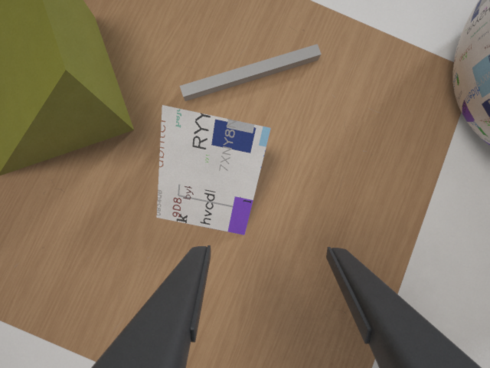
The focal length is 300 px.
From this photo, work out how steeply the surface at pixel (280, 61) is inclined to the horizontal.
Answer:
1 deg
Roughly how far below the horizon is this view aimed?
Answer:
83 deg
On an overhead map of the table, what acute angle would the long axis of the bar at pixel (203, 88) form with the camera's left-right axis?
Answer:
19 deg
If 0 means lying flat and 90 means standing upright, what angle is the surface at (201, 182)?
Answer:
36 deg
